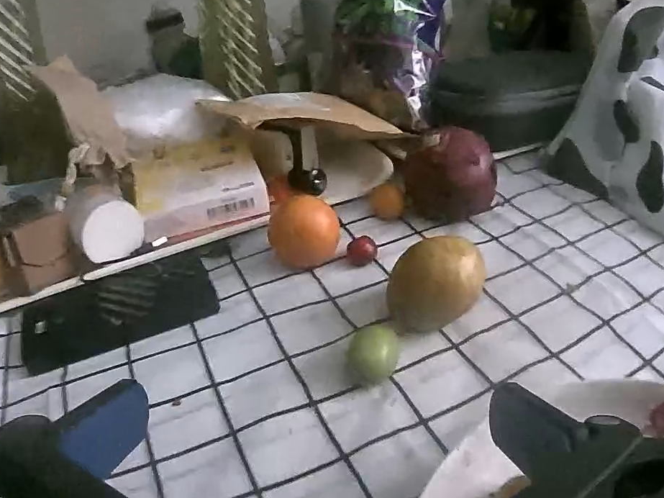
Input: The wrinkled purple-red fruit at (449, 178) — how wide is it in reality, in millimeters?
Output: 72 millimeters
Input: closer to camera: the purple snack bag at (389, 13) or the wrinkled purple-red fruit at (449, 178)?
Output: The wrinkled purple-red fruit
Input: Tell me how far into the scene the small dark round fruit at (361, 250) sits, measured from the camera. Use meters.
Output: 0.385 meters
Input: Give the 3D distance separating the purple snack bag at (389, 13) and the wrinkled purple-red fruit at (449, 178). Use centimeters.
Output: 20.1 centimeters
